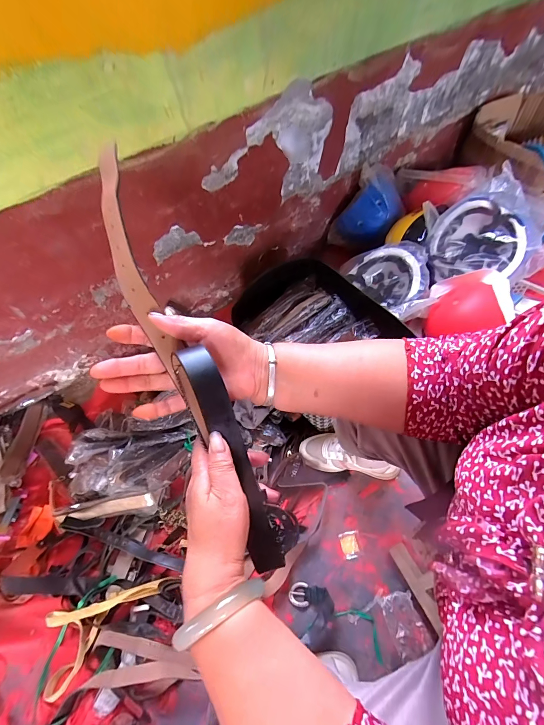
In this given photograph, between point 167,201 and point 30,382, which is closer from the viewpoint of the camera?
point 167,201

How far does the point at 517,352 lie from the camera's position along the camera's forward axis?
0.771 ft

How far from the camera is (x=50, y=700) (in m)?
0.588

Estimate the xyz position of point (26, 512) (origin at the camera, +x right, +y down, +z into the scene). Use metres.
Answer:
(-0.652, 0.406, 0.839)

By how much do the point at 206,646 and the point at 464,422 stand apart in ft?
0.938

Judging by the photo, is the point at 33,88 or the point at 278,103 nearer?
the point at 33,88

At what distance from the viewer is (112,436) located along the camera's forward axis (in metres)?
0.758

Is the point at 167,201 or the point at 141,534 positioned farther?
the point at 167,201

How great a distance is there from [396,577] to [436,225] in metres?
0.923

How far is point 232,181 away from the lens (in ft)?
2.862

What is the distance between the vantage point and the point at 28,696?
2.011 feet

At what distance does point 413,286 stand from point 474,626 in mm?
832

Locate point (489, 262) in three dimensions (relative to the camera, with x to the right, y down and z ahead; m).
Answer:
(0.609, -0.271, 0.914)

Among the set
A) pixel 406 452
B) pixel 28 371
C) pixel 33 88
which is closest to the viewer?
pixel 406 452

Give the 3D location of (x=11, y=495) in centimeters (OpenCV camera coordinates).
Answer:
(-67.1, 34.9, 81.7)

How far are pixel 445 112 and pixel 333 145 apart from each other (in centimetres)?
43.3

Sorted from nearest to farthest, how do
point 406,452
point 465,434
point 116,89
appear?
point 465,434 → point 406,452 → point 116,89

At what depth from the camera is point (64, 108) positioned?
2.028 ft

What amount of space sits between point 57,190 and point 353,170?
0.826 m

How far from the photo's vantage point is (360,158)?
3.443 feet

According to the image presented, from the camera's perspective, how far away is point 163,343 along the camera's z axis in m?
0.323

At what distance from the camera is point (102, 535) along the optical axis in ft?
2.399

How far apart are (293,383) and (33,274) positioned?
2.470 feet
